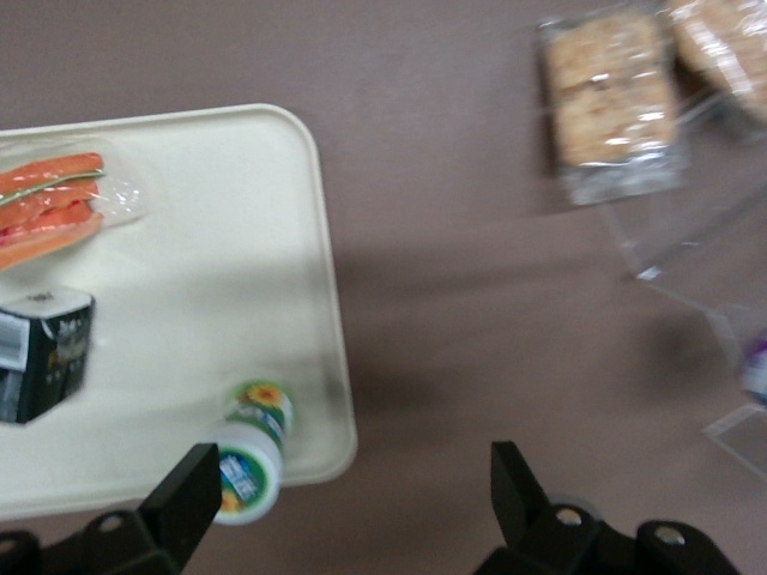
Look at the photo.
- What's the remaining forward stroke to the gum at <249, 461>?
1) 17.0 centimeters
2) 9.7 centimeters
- 2
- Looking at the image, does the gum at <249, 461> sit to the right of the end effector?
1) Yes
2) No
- 2
